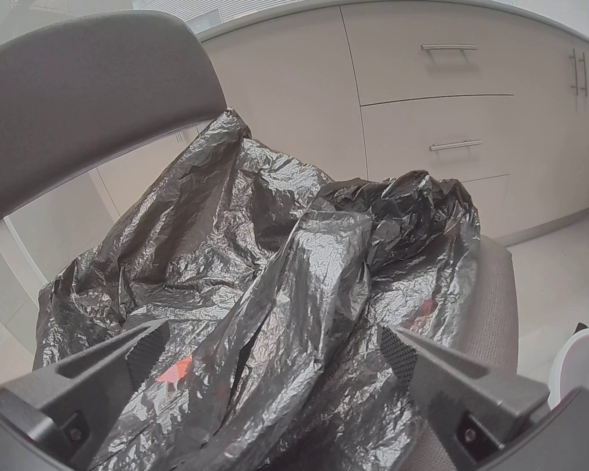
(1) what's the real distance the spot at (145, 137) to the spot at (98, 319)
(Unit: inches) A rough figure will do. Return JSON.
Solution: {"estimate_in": 9}
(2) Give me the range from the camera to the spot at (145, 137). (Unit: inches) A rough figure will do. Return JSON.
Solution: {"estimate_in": 9}
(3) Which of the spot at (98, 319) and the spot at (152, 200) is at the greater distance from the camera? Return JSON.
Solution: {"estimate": "spot at (152, 200)"}
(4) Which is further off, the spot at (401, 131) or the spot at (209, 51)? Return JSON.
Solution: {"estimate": "spot at (401, 131)"}
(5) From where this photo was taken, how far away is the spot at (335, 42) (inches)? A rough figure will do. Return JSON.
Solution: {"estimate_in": 14}
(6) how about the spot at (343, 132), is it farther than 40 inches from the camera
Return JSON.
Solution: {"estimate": false}
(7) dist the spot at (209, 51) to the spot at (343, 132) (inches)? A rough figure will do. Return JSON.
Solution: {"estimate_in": 14}
